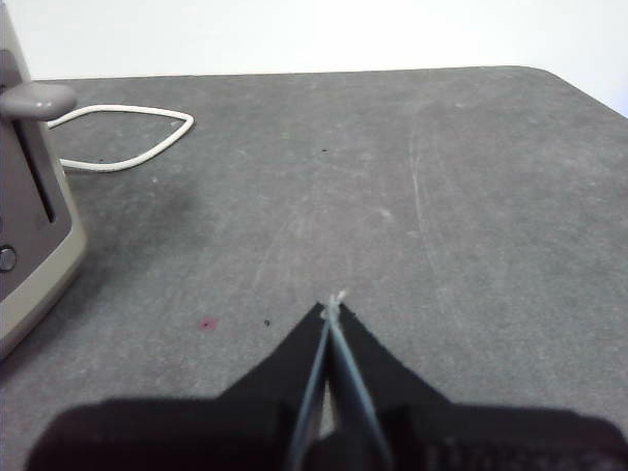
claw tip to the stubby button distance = 0.200 m
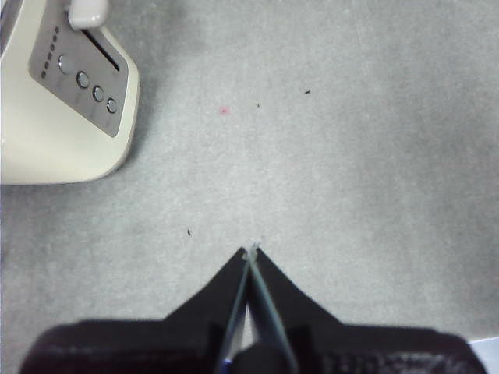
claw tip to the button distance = 0.234 m
